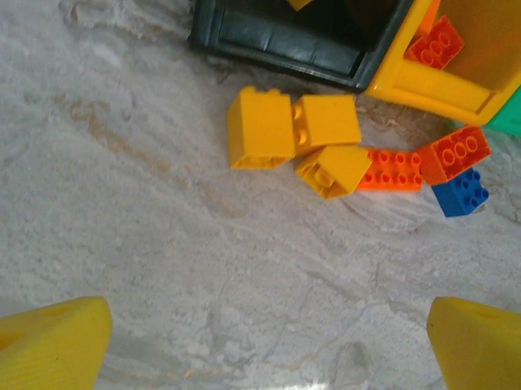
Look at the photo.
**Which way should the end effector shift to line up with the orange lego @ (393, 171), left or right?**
right

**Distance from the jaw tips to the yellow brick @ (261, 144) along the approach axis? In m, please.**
0.108m

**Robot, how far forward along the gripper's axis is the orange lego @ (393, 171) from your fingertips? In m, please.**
0.159m

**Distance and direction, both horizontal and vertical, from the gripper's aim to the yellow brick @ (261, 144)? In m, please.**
0.004m left / 0.020m up

